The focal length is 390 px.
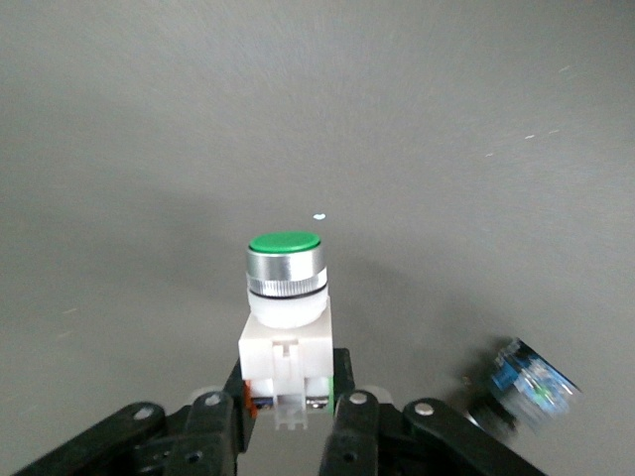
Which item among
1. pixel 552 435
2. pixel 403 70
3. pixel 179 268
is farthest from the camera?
pixel 552 435

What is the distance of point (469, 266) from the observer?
24.4 centimetres

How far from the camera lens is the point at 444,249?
0.241 meters

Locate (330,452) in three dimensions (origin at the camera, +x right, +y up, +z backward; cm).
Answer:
(0.2, -4.8, -8.7)

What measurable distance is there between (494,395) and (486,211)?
4.59 inches

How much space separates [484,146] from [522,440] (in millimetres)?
213

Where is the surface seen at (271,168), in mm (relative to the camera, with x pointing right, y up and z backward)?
(-29, 44, -228)

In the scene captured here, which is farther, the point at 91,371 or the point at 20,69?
the point at 91,371

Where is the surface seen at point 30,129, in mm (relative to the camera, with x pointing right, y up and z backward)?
(-170, 66, -223)

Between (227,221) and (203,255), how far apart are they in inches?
1.07

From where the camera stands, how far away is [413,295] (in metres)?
0.249

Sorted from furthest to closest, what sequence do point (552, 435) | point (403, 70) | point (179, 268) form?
point (552, 435) > point (179, 268) > point (403, 70)

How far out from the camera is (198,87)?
217mm

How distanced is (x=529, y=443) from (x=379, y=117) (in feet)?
0.836

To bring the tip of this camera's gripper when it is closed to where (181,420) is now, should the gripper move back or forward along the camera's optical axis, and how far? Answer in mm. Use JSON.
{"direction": "back", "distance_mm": 48}

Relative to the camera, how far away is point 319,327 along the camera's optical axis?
13.0 cm

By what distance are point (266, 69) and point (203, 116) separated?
0.045 metres

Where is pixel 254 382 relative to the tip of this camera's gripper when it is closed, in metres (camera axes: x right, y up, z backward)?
(-0.013, 0.014, 0.031)

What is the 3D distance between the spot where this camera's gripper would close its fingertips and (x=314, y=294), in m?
0.056

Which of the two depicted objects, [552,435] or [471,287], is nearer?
[471,287]

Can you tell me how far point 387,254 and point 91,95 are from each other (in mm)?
197

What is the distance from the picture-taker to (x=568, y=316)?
0.253 m

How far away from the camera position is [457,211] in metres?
0.235

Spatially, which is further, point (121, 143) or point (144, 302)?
point (144, 302)

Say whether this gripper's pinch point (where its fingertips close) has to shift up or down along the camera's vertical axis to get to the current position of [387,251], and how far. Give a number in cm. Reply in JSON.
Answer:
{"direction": "up", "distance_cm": 5.7}

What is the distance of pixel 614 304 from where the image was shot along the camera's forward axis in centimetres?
25.0

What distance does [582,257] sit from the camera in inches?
9.53
